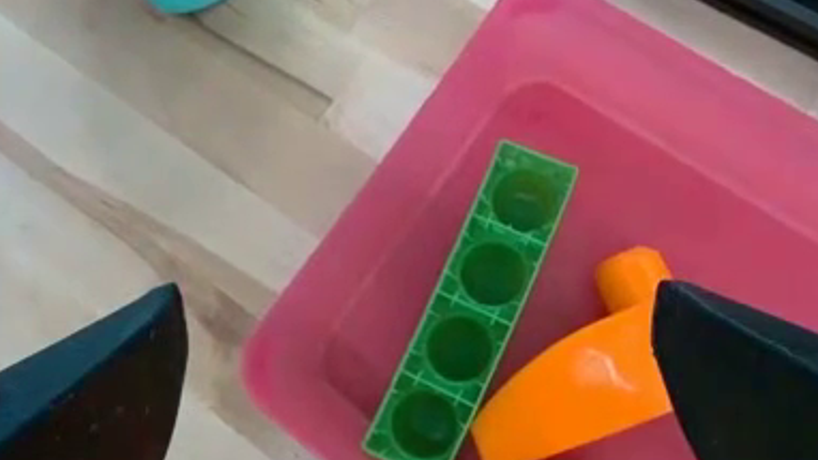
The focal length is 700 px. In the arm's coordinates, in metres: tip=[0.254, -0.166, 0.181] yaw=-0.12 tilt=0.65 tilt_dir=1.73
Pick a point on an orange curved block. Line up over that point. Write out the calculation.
Orange curved block: at (585, 390)
Going straight down, the gripper lands at: (486, 363)
Offset right in the picture ~ 0.034 m
Offset up in the picture ~ -0.010 m
Picture right, in the arm's axes = (cos(yaw), sin(yaw)) = (cos(-0.12), sin(-0.12)) = (0.993, -0.120)
Picture up, in the arm's axes = (-sin(yaw), cos(yaw)) = (0.120, 0.993)
Move = offset right * picture right + offset up * picture up = 0.034 * (0.993, -0.120) + (-0.010) * (0.120, 0.993) = (0.033, -0.014) m
Target = tip + move = (0.254, -0.166) + (0.033, -0.014) = (0.287, -0.180) m
Length of the move = sqrt(0.033**2 + (-0.014)**2) = 0.036 m
Lined up already (within 0.02 m)? 0.036 >= 0.02, so no
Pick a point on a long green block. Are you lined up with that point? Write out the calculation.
Long green block: at (433, 394)
Going straight down, the gripper lands at: (486, 363)
Offset right in the picture ~ -0.019 m
Offset up in the picture ~ -0.011 m
Picture right, in the arm's axes = (cos(yaw), sin(yaw)) = (cos(-0.12), sin(-0.12)) = (0.993, -0.120)
Picture up, in the arm's axes = (-sin(yaw), cos(yaw)) = (0.120, 0.993)
Move = offset right * picture right + offset up * picture up = -0.019 * (0.993, -0.120) + (-0.011) * (0.120, 0.993) = (-0.020, -0.009) m
Target = tip + move = (0.254, -0.166) + (-0.020, -0.009) = (0.234, -0.175) m
Length of the move = sqrt((-0.020)**2 + (-0.009)**2) = 0.022 m
Lined up (within 0.02 m)? 0.022 >= 0.02, so no
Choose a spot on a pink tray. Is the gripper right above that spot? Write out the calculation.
Pink tray: at (786, 219)
Going straight down, the gripper lands at: (486, 363)
Offset right in the picture ~ 0.122 m
Offset up in the picture ~ 0.057 m
Picture right, in the arm's axes = (cos(yaw), sin(yaw)) = (cos(-0.12), sin(-0.12)) = (0.993, -0.120)
Picture up, in the arm's axes = (-sin(yaw), cos(yaw)) = (0.120, 0.993)
Move = offset right * picture right + offset up * picture up = 0.122 * (0.993, -0.120) + 0.057 * (0.120, 0.993) = (0.128, 0.042) m
Target = tip + move = (0.254, -0.166) + (0.128, 0.042) = (0.382, -0.124) m
Length of the move = sqrt(0.128**2 + 0.042**2) = 0.135 m
Lined up (within 0.02 m)? 0.135 >= 0.02, so no
